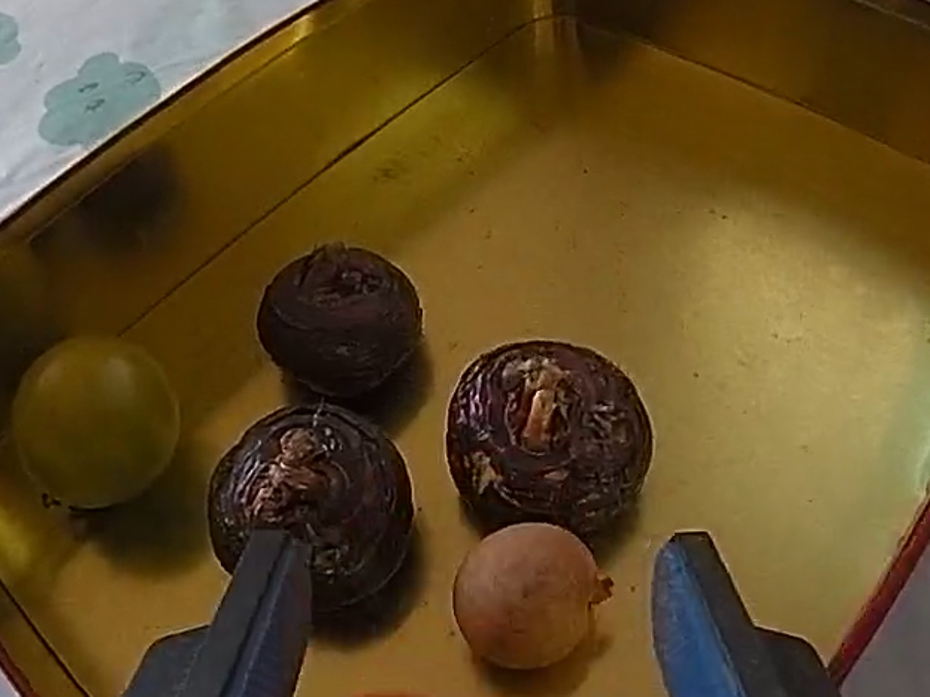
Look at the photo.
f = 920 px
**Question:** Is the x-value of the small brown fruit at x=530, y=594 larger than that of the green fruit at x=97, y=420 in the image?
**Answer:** yes

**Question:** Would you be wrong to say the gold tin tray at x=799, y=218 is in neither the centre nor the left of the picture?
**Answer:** no

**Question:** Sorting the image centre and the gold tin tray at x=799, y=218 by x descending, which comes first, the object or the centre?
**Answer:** the object

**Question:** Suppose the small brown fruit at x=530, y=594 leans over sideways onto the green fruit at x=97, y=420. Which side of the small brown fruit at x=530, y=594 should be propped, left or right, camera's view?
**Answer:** left

